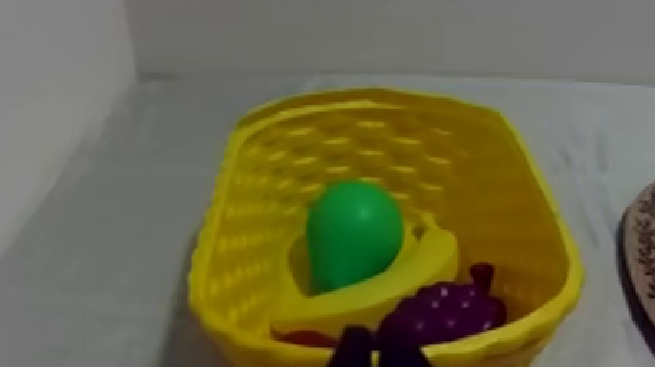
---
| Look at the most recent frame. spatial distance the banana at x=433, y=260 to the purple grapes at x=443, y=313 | 6.5 cm |
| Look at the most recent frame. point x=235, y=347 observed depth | 22.6 cm |
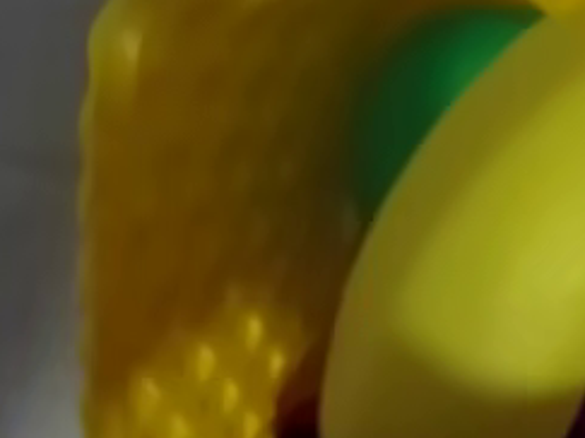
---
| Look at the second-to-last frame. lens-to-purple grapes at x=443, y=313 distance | 28.4 cm |
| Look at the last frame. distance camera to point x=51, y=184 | 31.2 cm |
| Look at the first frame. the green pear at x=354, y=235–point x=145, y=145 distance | 33.7 cm |
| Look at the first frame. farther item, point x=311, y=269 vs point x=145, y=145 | point x=145, y=145 |
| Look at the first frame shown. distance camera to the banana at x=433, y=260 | 34.5 cm |
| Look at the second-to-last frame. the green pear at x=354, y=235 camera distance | 34.3 cm |
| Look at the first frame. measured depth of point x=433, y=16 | 64.6 cm |
